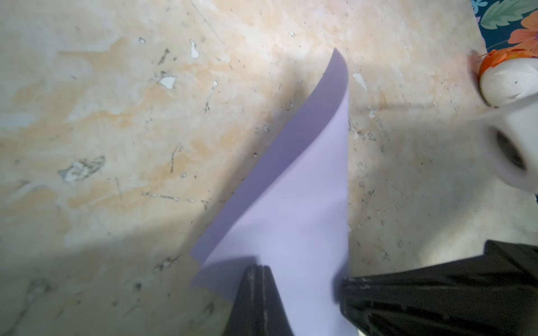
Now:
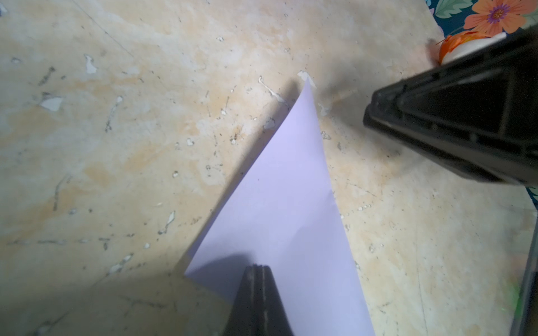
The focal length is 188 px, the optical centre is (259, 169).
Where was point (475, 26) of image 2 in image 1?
[521, 42]
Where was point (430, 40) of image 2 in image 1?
[473, 52]
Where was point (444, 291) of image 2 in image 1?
hidden
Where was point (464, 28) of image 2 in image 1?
[508, 42]
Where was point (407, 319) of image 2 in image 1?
hidden
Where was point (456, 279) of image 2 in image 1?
hidden
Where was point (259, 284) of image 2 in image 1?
on the gripper
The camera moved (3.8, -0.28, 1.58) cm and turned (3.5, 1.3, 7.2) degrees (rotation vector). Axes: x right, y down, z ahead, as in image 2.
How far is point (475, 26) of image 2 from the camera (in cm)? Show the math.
Same point in image 1: (521, 42)
Lens distortion: small, but non-square pixels can throw off triangulation
Depth by eye ≈ 43.3 cm
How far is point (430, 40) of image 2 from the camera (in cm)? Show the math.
Same point in image 1: (473, 52)
Lens distortion: small, but non-square pixels can throw off triangulation
Depth by eye ≈ 36.3 cm
